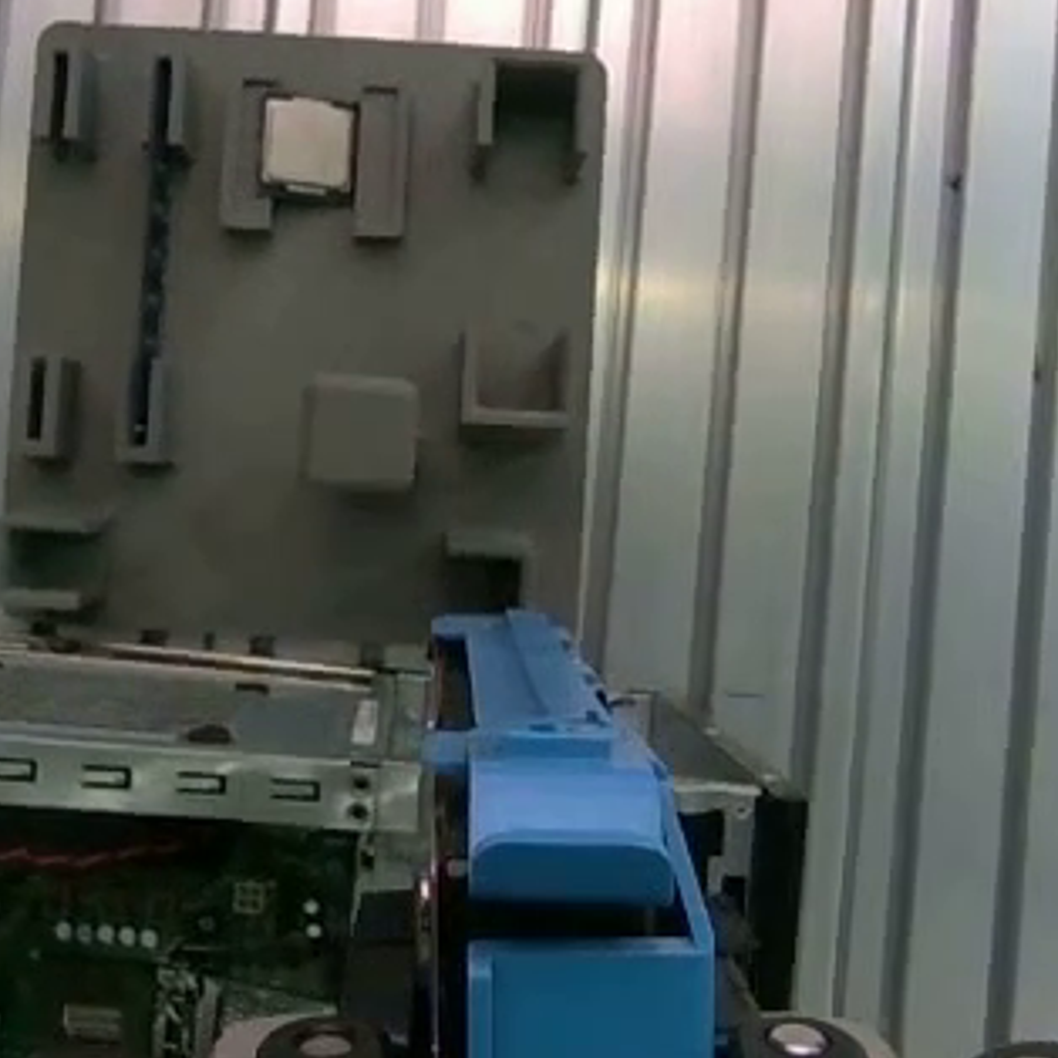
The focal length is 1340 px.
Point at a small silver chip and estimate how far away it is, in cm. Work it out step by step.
Location: (304, 129)
Edge pixels: (306, 99), (306, 193)
Apparent size = 193 - 99 = 94 px
True size ≈ 3.4 cm
Distance from the camera = focal length · true size / apparent size = 1340 · 3.4 / 94 = 48.5 cm
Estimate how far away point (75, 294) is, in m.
0.48
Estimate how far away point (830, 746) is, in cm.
48.8
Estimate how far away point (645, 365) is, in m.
0.49
